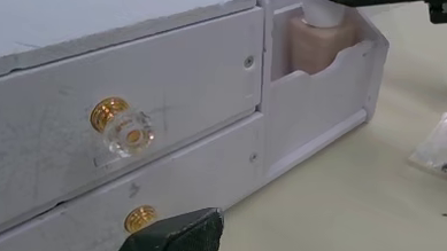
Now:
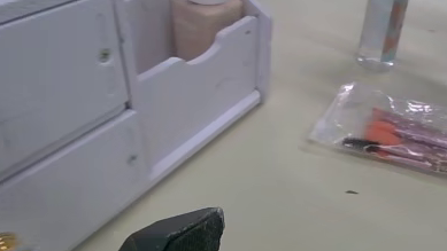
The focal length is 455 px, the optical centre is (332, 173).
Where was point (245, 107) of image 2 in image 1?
[352, 123]
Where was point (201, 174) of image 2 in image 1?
[307, 181]
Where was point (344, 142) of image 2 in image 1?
[443, 167]
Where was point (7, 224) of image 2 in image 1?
[150, 198]
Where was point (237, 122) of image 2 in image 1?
[342, 137]
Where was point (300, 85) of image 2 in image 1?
[404, 109]
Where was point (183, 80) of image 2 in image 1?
[304, 92]
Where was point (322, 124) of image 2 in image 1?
[423, 148]
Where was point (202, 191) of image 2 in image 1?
[307, 196]
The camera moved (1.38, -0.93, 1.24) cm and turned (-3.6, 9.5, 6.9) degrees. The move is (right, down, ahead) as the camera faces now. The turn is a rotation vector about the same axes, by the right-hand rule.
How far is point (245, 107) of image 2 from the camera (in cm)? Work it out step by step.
Match in image 1: (352, 123)
Lens distortion: small
With the camera's turn undone = (352, 123) rotated by (3.6, -9.5, -6.9) degrees = (268, 96)
Parallax in x = 268 - 245 = 23 px
Pixels from centre = 268 - 332 = -64 px
Depth = (focal length * move right - pixels from centre * move ahead) / parallax = (455 * 1.38 - (-64) * 1.24) / 23 = (627.9 - (-79.36)) / 23 = 707.26 / 23 = 30.8 cm
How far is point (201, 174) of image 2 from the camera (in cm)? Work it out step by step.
Match in image 1: (307, 181)
Lens distortion: small
With the camera's turn undone = (307, 181) rotated by (3.6, -9.5, -6.9) degrees = (229, 160)
Parallax in x = 229 - 201 = 28 px
Pixels from centre = 229 - 332 = -103 px
Depth = (focal length * move right - pixels from centre * move ahead) / parallax = (455 * 1.38 - (-103) * 1.24) / 28 = (627.9 - (-127.72)) / 28 = 755.62 / 28 = 27.0 cm
